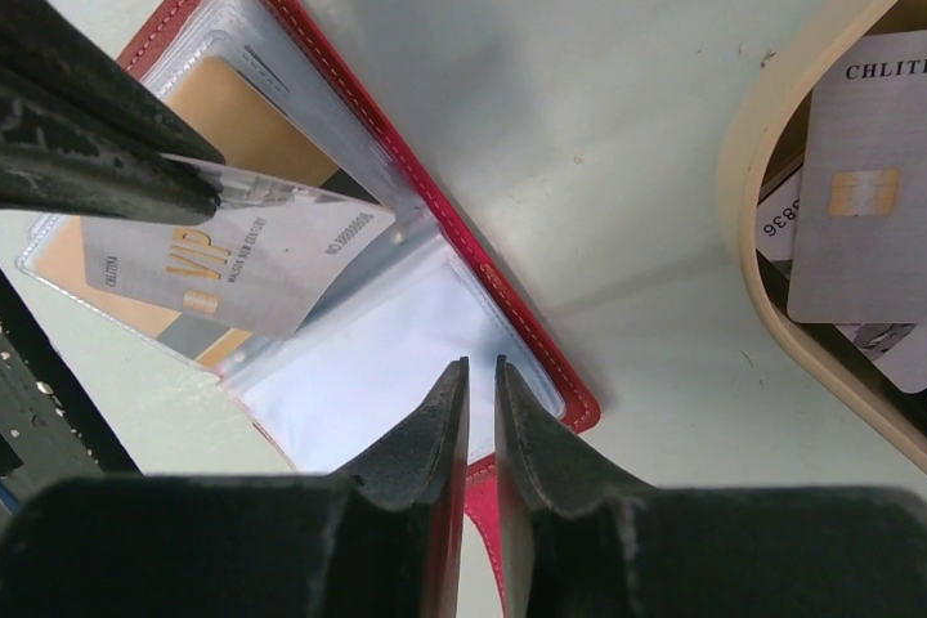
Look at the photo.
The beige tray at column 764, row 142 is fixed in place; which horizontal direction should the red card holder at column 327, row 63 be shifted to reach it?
Right.

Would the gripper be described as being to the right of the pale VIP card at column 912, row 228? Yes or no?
No.

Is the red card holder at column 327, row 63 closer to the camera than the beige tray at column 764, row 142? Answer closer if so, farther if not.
Farther.

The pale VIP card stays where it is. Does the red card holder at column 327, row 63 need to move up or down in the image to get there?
Down.

